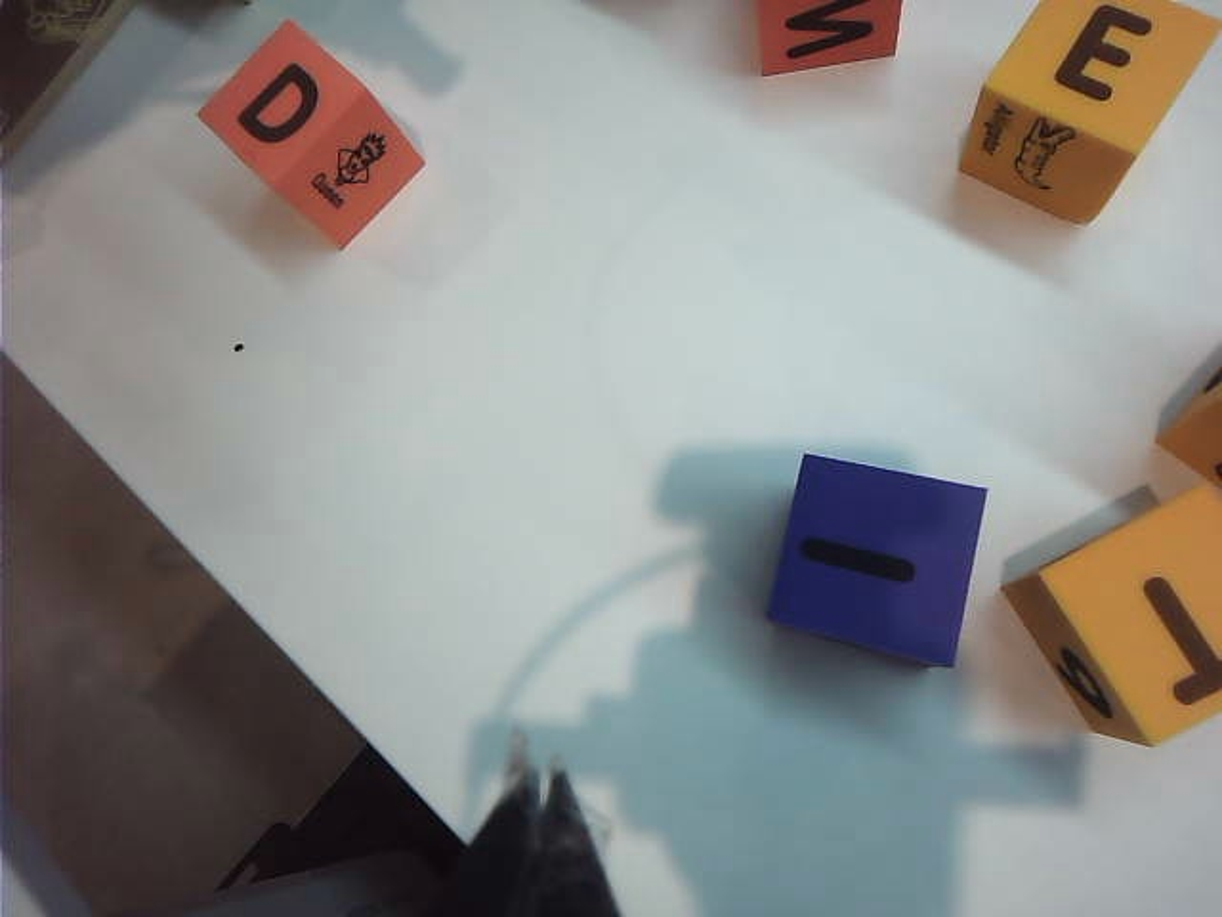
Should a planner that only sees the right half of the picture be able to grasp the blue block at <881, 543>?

yes

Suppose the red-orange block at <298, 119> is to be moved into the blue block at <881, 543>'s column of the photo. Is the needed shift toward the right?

yes

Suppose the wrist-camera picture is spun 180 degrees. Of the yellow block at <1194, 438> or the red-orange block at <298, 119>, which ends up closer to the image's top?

the yellow block

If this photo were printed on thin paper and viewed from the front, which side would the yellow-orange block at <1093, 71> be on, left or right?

right

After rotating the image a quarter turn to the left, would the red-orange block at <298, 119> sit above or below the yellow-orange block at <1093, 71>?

below

